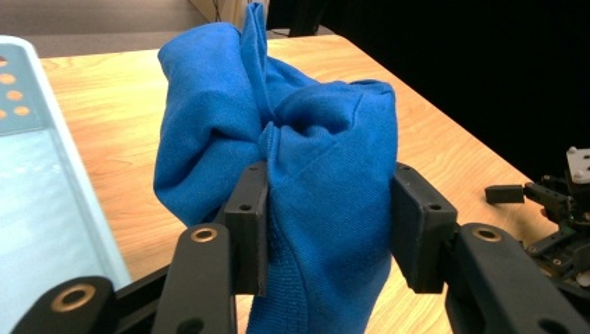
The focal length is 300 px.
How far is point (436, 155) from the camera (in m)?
0.436
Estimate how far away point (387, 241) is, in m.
0.089
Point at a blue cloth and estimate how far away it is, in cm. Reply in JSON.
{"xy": [312, 173], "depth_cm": 8.1}
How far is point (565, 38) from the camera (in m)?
0.737
